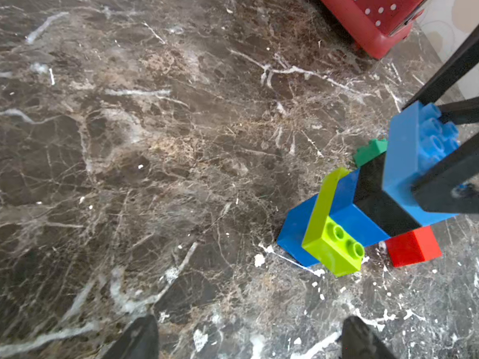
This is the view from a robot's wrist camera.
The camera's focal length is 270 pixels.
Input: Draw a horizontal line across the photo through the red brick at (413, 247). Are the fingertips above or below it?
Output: In the photo, the fingertips are below the red brick at (413, 247).
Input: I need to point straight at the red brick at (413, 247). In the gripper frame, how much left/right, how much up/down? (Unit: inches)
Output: It's 6.1 inches to the right and 3.1 inches down.
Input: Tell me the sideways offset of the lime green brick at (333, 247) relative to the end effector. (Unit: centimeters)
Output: Probably 5.1 centimeters to the right.
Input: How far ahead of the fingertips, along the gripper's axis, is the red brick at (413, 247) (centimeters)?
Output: About 13.5 centimeters along the axis.
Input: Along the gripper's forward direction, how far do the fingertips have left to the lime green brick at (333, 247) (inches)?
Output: Looks like 2.5 inches.
